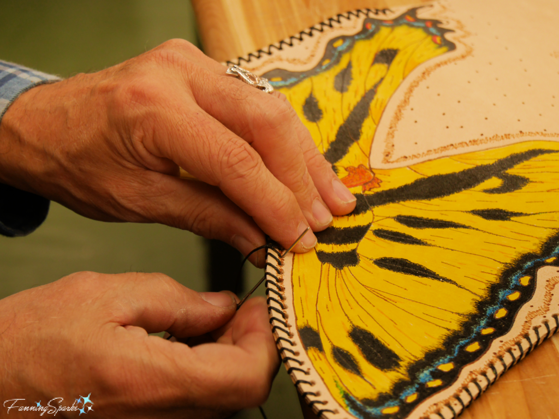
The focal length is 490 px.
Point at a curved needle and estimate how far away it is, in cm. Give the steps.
Pixel: (264, 276)
Edge pixels: (237, 309), (309, 227)
Size in pixels = √((309 - 237)² + (309 - 227)²) = 109 px
Real size ≈ 4.3 cm
Distance = focal length · real size / size in pixels = 490 · 4.3 / 109 = 19.3 cm
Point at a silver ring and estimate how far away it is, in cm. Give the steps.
Pixel: (250, 78)
Edge pixels: (227, 67), (273, 90)
Size in pixels = √((273 - 227)² + (90 - 67)²) = 51 px
Real size ≈ 2.3 cm
Distance = focal length · real size / size in pixels = 490 · 2.3 / 51 = 22.1 cm
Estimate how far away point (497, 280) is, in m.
0.184
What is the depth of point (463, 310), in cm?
17.8
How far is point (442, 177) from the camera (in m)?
0.223
